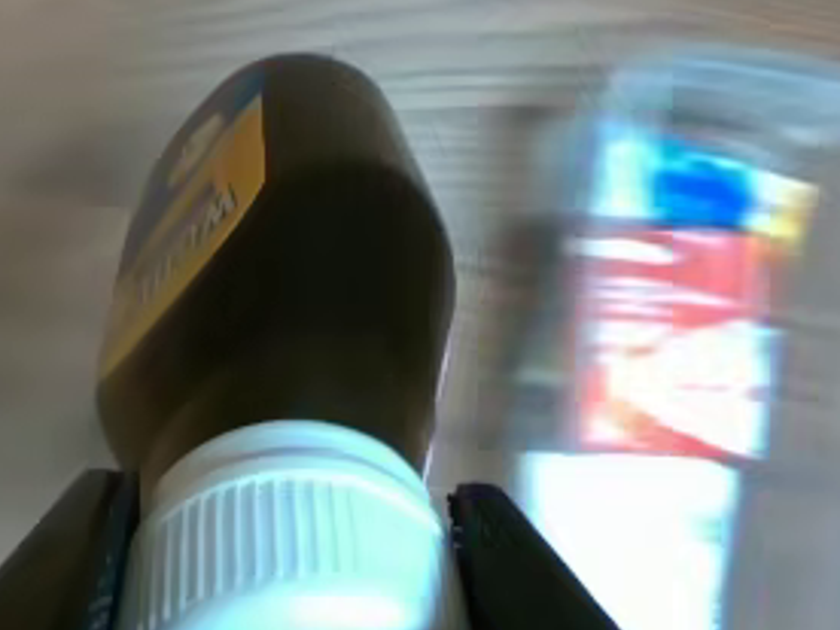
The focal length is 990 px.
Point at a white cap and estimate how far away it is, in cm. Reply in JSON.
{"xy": [293, 616], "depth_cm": 7.0}
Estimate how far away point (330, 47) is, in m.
0.426
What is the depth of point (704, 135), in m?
0.443
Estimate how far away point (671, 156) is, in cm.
43.9
